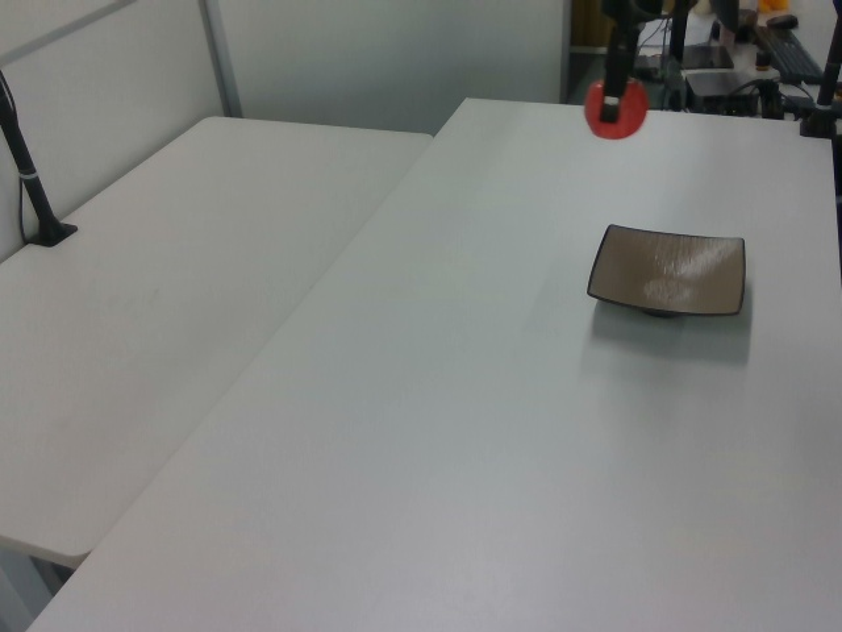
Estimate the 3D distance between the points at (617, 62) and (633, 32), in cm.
4.2
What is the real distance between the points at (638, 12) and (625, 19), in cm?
1.6
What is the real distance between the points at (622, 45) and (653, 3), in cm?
5.7
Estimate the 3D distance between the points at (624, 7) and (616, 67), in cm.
6.7
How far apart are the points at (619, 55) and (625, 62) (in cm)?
1.1
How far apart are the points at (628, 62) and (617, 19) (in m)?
0.054
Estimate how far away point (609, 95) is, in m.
0.983
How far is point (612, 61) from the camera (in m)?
0.937
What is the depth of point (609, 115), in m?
0.999
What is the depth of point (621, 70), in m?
0.941
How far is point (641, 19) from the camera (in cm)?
93.2
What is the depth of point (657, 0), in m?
0.924
